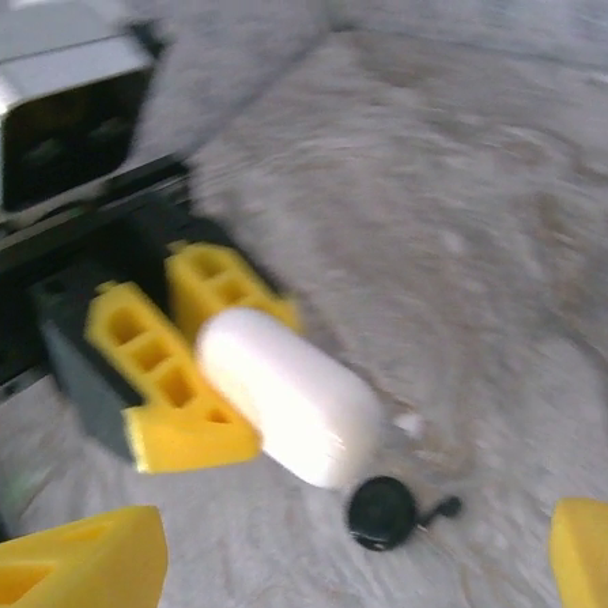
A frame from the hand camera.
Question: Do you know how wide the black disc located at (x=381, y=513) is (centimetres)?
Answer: 4.6 cm.

